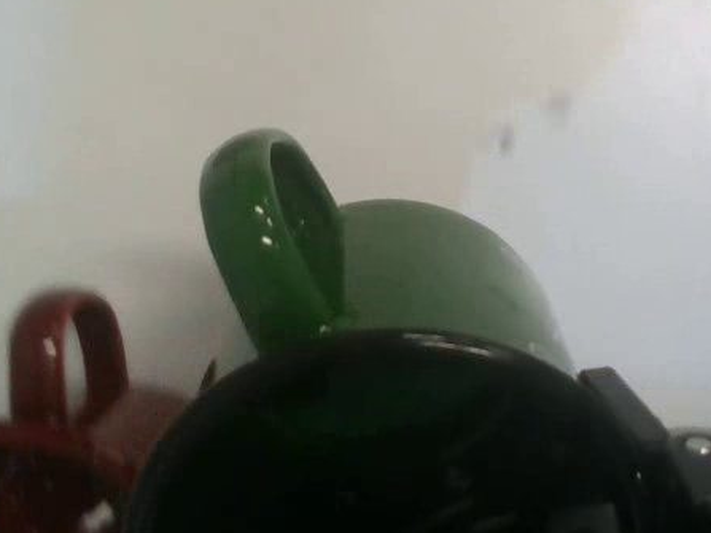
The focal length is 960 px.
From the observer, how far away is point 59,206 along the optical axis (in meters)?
0.324

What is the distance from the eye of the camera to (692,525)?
4.76 inches

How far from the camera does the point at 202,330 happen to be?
32.2cm

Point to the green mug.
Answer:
[427,269]

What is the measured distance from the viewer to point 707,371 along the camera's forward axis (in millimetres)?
311

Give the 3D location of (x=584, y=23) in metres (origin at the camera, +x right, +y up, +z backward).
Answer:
(0.075, 0.080, -0.312)

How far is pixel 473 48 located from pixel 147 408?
0.156 m

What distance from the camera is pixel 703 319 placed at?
311mm

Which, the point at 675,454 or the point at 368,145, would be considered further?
the point at 368,145

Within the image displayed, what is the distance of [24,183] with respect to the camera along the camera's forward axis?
32.4 cm

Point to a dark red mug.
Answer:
(15, 501)

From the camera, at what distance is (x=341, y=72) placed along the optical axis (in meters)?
0.316

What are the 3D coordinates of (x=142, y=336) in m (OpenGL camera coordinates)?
(-0.070, -0.023, -0.322)

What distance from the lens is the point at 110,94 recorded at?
32.2 centimetres

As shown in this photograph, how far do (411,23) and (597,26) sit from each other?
0.200ft

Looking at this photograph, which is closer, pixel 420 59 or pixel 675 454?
pixel 675 454

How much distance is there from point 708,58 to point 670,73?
0.043 feet

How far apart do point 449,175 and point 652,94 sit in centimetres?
7.1

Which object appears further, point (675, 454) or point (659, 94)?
point (659, 94)
